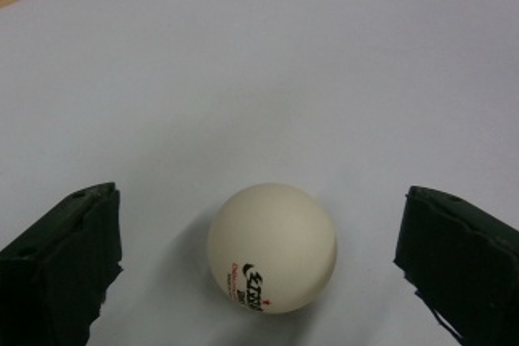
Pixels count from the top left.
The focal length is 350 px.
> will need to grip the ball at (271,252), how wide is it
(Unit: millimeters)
36mm
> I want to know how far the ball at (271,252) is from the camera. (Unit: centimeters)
9.2cm
